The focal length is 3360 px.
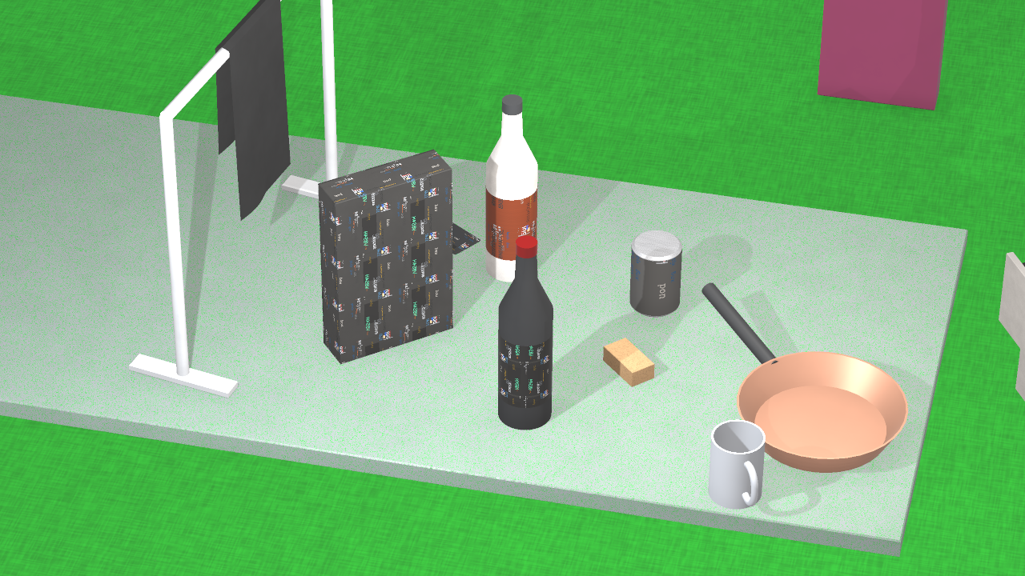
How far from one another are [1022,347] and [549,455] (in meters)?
1.095

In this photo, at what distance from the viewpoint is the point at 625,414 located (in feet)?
15.621

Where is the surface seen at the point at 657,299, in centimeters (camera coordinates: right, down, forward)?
(21.3, 1.7, 491.7)

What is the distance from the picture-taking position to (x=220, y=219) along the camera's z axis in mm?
5130

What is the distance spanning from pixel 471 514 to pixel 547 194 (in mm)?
878

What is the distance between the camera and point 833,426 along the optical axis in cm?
473.5

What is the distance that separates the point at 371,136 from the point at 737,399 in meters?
2.215

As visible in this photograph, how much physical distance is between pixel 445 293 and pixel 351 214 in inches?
9.50

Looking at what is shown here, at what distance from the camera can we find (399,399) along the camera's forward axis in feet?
15.696

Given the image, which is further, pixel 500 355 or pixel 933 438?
pixel 933 438

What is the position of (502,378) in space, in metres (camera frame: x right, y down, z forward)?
(-0.014, 0.127, 4.697)

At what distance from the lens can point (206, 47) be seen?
7.058 m

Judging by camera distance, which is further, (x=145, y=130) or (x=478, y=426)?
(x=145, y=130)

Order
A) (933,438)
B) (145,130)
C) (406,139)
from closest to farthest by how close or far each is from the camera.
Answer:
1. (145,130)
2. (933,438)
3. (406,139)

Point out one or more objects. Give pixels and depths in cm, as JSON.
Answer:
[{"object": "box", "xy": [386, 255], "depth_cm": 477.4}]

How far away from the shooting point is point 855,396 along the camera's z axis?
4.790 meters

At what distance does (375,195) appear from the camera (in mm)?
4703

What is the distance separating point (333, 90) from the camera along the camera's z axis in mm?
5053
